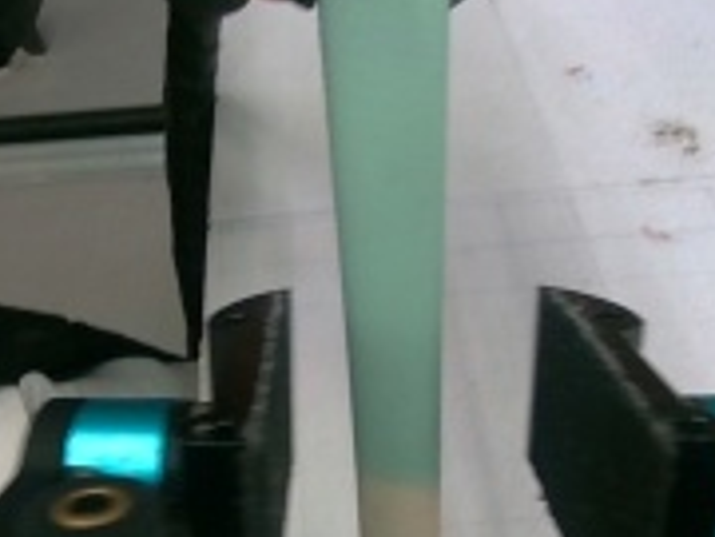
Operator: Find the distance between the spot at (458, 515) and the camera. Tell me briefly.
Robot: Seen from the camera, the spot at (458, 515) lies at a depth of 0.214 m.
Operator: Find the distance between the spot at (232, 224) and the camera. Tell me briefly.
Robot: Seen from the camera, the spot at (232, 224) lies at a depth of 0.296 m.
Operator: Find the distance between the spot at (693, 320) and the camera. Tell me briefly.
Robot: Seen from the camera, the spot at (693, 320) lies at a depth of 0.257 m.
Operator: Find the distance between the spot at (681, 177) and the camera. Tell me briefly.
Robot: Seen from the camera, the spot at (681, 177) lies at a depth of 0.306 m.
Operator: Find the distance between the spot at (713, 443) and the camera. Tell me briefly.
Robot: Seen from the camera, the spot at (713, 443) lies at a depth of 0.073 m.
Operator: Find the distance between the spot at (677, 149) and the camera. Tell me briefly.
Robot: Seen from the camera, the spot at (677, 149) lies at a depth of 0.317 m.
